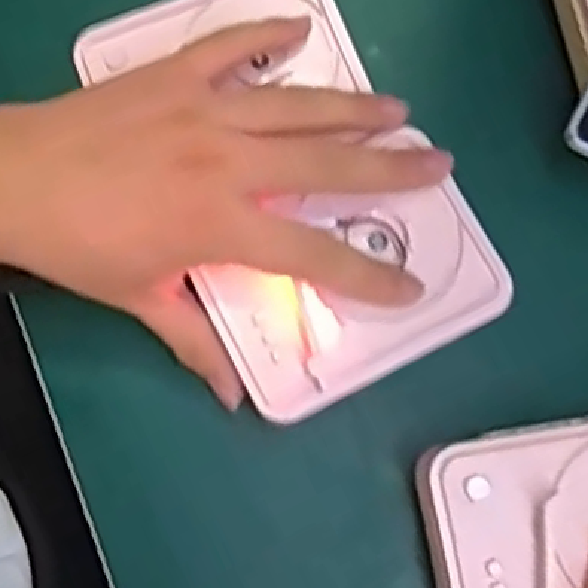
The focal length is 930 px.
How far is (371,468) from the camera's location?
0.446 meters

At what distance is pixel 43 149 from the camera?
376 mm

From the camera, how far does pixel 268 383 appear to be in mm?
412

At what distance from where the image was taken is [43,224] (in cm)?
37.9

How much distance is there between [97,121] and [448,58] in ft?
0.713

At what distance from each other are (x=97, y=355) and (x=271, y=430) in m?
0.091

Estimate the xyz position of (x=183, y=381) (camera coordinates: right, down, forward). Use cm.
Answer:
(-5.4, 4.2, 45.1)

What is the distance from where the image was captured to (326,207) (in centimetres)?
41.8

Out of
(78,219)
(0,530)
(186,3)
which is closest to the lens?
(78,219)

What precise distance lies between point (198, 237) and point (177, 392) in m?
0.099

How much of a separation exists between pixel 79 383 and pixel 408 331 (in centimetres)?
15.8

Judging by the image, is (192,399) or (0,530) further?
(0,530)

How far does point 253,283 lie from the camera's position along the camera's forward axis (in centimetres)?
42.3

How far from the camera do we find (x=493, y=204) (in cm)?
52.2

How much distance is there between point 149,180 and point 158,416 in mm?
129

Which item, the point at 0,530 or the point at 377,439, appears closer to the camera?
the point at 377,439

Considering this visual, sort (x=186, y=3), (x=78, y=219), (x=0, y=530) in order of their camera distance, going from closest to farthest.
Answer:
(x=78, y=219), (x=186, y=3), (x=0, y=530)

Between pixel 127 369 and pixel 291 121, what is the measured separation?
0.475 ft

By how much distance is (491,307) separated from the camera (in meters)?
0.419

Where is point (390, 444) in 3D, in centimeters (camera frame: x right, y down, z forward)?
(4.5, 7.0, 44.9)

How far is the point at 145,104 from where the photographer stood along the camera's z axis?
38.6cm

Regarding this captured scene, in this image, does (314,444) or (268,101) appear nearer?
(268,101)

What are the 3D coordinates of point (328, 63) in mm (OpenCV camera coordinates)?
(16, -110, 439)
